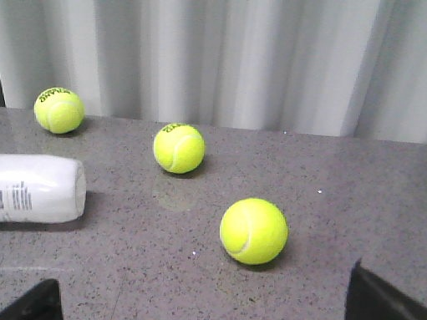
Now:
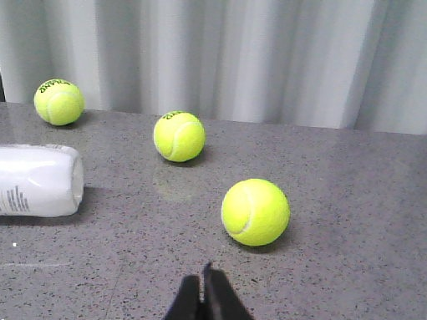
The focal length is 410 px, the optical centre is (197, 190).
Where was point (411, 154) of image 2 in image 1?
[410, 164]
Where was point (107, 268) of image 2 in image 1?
[107, 287]
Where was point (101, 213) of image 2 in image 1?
[101, 228]
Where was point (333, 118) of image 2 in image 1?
[334, 125]
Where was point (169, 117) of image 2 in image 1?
[169, 130]
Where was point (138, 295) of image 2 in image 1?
[137, 315]
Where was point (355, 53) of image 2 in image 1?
[356, 62]
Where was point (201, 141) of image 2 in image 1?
[201, 153]
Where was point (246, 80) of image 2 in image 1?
[246, 88]
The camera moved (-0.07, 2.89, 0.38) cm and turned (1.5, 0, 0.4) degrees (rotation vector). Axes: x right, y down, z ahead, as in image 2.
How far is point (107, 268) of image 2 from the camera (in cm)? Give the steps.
Match in image 1: (107, 287)
Lens distortion: small
Corrected for the turn = (107, 287) rotated by (-1.5, 0, -0.4) degrees = (107, 299)
Shift in y = 299 - 268 = 31 px
Pixels from centre = 299 - 190 = 109 px
Depth = (focal length · move down - pixels from centre · move ahead) / shift = (410 · 2.89 - 109 · 0.38) / 31 = (1184.9 - 41.42) / 31 = 1143.48 / 31 = 36.9 cm
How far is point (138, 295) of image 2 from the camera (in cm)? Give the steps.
Match in image 1: (137, 315)
Lens distortion: small
Corrected for the turn = (137, 315) rotated by (-1.5, 0, -0.4) degrees = (137, 327)
Shift in y = 327 - 295 = 32 px
Pixels from centre = 327 - 190 = 137 px
Depth = (focal length · move down - pixels from centre · move ahead) / shift = (410 · 2.89 - 137 · 0.38) / 32 = (1184.9 - 52.06) / 32 = 1132.84 / 32 = 35.4 cm
